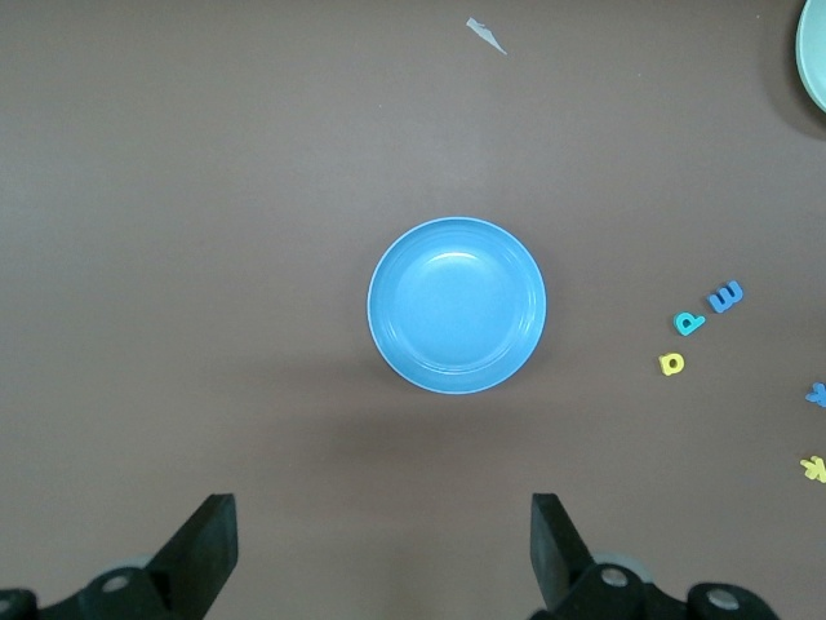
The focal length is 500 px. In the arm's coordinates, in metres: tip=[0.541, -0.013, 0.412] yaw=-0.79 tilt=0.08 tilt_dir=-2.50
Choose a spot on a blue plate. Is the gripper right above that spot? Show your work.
Blue plate: pixel (457, 289)
Going straight down, the gripper lands at: (411, 311)
Offset right in the picture ≈ 0.052 m
Offset up in the picture ≈ 0.023 m
Picture right, in the arm's axes = (cos(yaw), sin(yaw)) = (cos(-0.79), sin(-0.79)) = (0.704, -0.710)
Picture up, in the arm's axes = (-sin(yaw), cos(yaw)) = (0.710, 0.704)
Move = offset right · picture right + offset up · picture up = 0.052 · (0.704, -0.710) + 0.023 · (0.710, 0.704) = (0.053, -0.021) m
New position = tip + move = (0.541, -0.013) + (0.053, -0.021) = (0.594, -0.034) m
Distance to move = √(0.053² + (-0.021)²) = 0.057 m
Lined up (within 0.02 m)? 0.057 ≥ 0.02, so no
